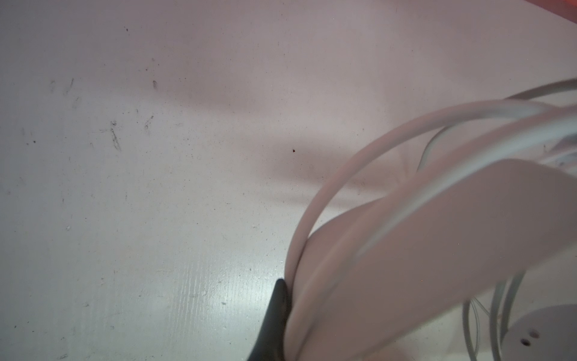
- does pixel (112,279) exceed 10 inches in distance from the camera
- No.
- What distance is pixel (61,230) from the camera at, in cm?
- About 16.5 centimetres.
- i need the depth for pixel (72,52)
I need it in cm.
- About 15.3 centimetres.
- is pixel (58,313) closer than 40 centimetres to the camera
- Yes.
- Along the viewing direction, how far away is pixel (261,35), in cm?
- About 18.0 centimetres.
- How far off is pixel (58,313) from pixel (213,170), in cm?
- About 17.1 centimetres.
